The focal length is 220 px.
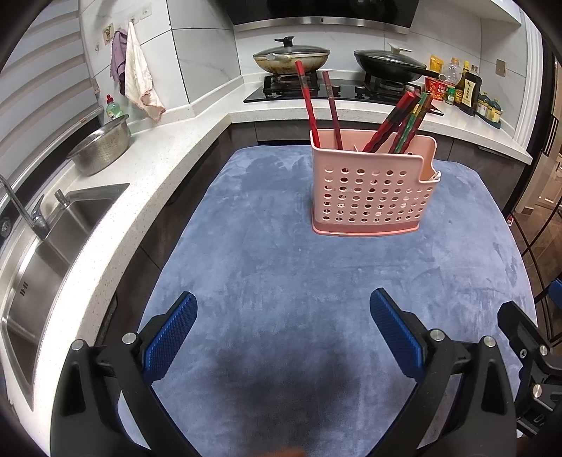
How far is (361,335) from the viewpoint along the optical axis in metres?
0.223

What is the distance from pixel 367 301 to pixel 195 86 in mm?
826

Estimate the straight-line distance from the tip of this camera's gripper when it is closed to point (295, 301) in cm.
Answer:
14.7

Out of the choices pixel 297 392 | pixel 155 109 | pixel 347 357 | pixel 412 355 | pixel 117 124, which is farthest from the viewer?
pixel 155 109

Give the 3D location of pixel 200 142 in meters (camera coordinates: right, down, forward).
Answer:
(-0.207, -0.219, 0.493)

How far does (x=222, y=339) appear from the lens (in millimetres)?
239

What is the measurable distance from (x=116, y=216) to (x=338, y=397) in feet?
1.491

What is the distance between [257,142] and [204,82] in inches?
14.00

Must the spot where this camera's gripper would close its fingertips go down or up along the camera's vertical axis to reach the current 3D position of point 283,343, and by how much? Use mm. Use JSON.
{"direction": "down", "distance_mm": 101}

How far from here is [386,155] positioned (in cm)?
21.0

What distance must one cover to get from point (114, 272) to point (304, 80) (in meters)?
0.391

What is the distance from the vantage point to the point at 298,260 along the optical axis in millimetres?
304

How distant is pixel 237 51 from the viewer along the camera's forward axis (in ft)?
2.864

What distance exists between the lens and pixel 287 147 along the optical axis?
0.518 meters

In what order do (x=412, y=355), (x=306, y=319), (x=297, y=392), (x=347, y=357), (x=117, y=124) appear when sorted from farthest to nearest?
(x=117, y=124), (x=306, y=319), (x=347, y=357), (x=297, y=392), (x=412, y=355)

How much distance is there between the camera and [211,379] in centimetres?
20.4

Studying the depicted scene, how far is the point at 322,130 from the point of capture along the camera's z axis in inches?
10.23

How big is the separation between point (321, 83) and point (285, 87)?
0.648 feet

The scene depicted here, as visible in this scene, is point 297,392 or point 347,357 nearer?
point 297,392

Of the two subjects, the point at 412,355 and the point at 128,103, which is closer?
the point at 412,355

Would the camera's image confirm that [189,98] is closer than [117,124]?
No

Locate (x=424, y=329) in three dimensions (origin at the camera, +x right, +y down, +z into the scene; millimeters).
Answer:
(59, 42, 67)

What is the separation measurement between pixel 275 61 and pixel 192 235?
0.695 metres

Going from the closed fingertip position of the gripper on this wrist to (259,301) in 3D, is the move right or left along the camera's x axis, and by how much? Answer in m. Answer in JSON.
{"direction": "left", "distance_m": 0.029}

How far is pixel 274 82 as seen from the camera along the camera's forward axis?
779mm

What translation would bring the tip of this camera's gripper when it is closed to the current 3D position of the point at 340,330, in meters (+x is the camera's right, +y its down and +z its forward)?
(0.071, 0.088, 0.101)

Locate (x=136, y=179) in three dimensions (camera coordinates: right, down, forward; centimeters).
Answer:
(-33.3, -11.1, 40.4)
